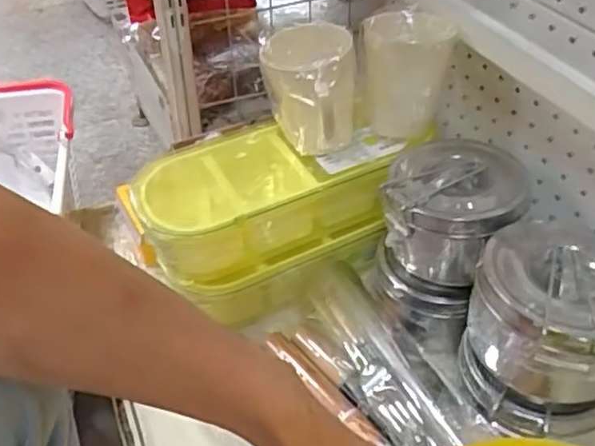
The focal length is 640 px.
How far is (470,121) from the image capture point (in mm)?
672

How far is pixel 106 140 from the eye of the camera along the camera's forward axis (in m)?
1.170

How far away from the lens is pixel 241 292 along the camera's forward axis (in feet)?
1.996

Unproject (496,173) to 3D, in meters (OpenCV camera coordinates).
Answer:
(0.174, -0.045, 0.558)

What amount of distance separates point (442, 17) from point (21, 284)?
1.511ft

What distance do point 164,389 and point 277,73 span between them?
1.013 feet

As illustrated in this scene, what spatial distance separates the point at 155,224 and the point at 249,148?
0.398 ft

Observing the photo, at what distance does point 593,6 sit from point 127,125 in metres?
0.922

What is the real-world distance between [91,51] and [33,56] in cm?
14.2

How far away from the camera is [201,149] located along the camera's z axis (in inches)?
24.88

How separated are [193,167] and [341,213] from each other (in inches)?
5.98

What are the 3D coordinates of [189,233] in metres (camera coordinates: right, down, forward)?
(-0.092, 0.007, 0.553)

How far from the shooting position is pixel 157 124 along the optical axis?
3.867 feet

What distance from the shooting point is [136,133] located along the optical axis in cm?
119.6

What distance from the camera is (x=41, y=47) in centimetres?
145.7

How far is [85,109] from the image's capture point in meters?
1.235

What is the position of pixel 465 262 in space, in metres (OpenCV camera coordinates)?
(0.148, 0.033, 0.573)

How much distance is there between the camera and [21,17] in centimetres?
149.7
